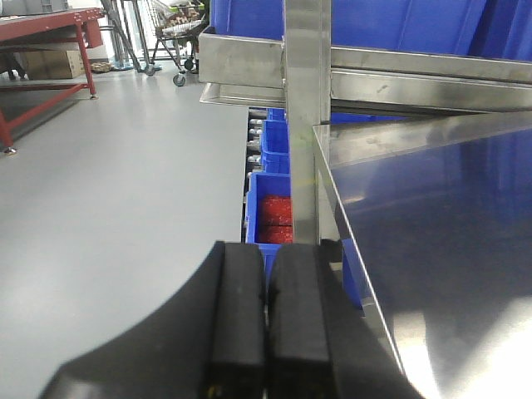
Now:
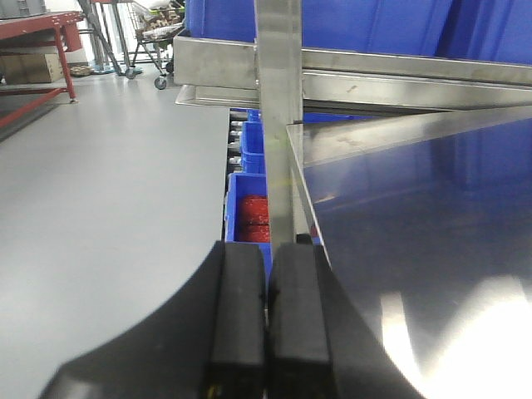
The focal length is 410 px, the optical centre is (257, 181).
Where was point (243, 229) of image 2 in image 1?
[263, 229]
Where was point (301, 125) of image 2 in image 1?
[328, 126]
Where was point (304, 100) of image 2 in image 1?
[332, 100]
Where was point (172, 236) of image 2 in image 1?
[190, 234]
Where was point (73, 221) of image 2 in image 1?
[92, 216]
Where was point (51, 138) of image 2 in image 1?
[72, 133]
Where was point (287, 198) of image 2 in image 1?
[311, 200]
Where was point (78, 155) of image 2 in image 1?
[98, 150]
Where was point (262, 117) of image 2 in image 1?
[288, 117]
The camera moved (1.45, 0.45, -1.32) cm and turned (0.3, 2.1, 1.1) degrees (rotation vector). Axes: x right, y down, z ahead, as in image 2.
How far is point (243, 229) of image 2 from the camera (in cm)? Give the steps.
In image 1: (263, 229)
Lens distortion: small
With the camera's turn undone = (263, 229) rotated by (-0.3, -2.1, -1.1) degrees = (249, 231)
Shift in x = 249 - 243 = 6 px, too small to triangulate
Depth: about 101.1 cm
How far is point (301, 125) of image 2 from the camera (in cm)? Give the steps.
In image 1: (328, 126)
Lens distortion: small
With the camera's turn undone = (328, 126) rotated by (-0.3, -2.1, -1.1) degrees = (312, 127)
Shift in x = 312 - 301 = 11 px
Pixels from centre = 312 - 257 = 55 px
Depth = (focal length * move right - pixels from centre * move ahead) / shift = (410 * 1.45 - 55 * (-1.32)) / 11 = (594.5 - (-72.6)) / 11 = 667.1 / 11 = 60.6 cm
